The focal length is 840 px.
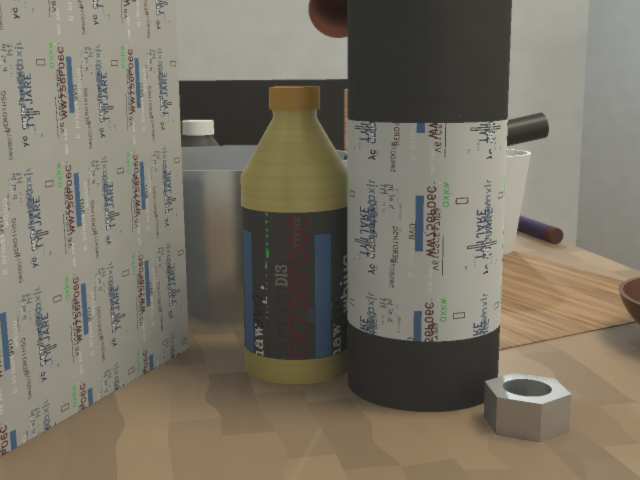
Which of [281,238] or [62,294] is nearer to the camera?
[62,294]

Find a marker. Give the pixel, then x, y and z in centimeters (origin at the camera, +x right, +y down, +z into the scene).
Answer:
(540, 230), at (23.7, -1.0, 90.5)

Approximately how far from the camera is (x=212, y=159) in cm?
76.2

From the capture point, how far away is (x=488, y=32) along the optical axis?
42.3cm

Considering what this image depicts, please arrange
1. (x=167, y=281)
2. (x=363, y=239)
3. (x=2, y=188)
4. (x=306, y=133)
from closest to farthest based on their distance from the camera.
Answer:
(x=2, y=188)
(x=363, y=239)
(x=306, y=133)
(x=167, y=281)

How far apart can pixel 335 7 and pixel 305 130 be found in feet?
3.094

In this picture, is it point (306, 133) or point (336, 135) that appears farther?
point (336, 135)

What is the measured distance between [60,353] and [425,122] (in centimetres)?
22.4

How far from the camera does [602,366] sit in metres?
0.526

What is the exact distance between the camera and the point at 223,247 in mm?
583

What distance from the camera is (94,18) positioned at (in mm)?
448

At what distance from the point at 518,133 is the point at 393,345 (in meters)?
0.311

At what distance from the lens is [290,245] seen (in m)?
0.480

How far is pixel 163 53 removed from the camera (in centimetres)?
51.1

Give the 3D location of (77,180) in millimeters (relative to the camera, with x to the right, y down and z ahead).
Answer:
(-128, -31, 445)

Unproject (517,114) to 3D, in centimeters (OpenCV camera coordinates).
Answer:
(84.6, -53.8, 360.3)

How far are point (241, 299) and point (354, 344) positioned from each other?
0.460 feet

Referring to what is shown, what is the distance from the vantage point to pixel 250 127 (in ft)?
4.392
